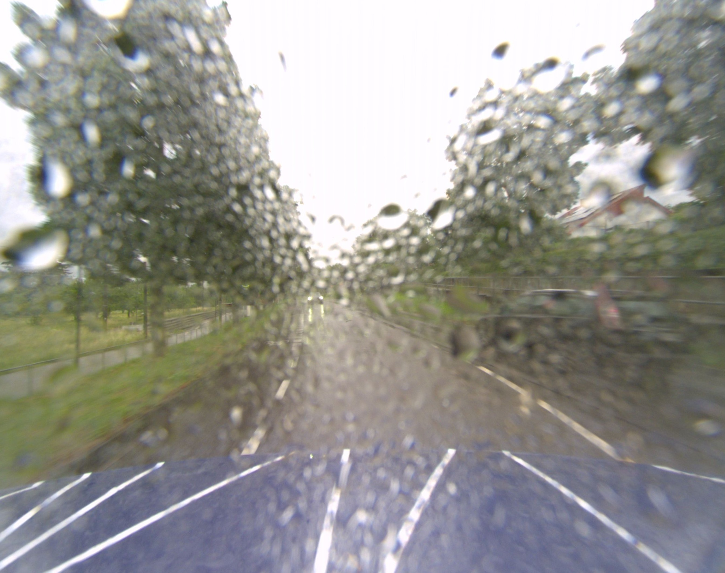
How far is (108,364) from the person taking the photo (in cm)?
1525

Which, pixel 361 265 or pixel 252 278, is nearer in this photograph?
pixel 252 278

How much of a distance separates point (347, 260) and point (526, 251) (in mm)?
27291

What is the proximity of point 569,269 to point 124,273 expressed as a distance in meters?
15.0

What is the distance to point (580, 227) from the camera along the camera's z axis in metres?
35.5

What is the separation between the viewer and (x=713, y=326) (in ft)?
13.5

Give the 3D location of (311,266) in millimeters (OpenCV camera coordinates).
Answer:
(-5877, -2254, 35037)

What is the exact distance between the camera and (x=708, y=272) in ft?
29.1

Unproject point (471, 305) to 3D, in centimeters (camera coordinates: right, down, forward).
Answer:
(572, 100, 1676)

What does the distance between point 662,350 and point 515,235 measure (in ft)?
51.0

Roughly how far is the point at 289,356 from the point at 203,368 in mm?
2435

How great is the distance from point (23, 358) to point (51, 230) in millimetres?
15027

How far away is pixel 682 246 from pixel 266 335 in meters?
13.9

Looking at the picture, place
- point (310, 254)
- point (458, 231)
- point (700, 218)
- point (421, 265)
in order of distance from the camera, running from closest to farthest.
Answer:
point (700, 218), point (458, 231), point (310, 254), point (421, 265)

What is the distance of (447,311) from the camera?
17142 mm

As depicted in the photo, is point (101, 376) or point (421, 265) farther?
point (421, 265)

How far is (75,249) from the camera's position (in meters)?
6.12

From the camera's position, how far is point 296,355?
8.24 meters

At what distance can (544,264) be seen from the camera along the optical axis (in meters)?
15.3

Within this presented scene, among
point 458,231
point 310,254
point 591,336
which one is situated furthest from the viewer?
point 310,254

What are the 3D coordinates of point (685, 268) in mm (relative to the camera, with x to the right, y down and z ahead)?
(9293, -490, 9464)

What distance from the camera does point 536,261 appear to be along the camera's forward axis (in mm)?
15921

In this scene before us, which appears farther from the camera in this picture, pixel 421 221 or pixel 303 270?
pixel 421 221
